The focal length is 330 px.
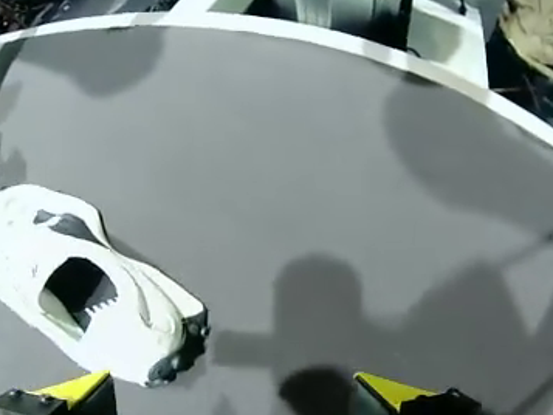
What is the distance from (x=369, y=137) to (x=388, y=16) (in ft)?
1.75

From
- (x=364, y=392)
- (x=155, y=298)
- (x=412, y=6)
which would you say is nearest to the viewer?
(x=364, y=392)

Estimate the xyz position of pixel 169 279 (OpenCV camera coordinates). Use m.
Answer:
(-0.094, 0.062, 0.273)

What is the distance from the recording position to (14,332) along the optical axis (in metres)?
0.27

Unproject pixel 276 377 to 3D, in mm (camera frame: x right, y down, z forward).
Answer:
(2, 136, 240)

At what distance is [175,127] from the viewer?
33.6 cm

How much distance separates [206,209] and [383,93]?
0.23 meters

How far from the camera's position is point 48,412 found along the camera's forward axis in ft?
0.17

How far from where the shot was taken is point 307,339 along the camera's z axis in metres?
0.25

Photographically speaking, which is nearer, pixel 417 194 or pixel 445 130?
pixel 417 194

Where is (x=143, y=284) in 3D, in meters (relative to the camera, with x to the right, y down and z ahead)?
(-0.093, 0.052, 0.212)

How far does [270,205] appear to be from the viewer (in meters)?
0.29

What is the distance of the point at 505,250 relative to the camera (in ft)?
0.87

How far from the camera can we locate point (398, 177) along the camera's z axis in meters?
0.30

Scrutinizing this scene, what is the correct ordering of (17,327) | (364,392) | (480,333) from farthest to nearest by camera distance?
(17,327)
(480,333)
(364,392)

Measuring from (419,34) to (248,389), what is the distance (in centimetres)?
81.5

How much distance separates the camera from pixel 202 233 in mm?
290

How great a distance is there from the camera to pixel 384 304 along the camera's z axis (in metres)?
0.26

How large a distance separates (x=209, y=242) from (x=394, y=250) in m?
0.16

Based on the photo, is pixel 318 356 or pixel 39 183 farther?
pixel 39 183

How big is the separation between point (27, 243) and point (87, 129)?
0.20 metres

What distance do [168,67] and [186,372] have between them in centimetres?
35.1

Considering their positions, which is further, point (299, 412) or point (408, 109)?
point (408, 109)
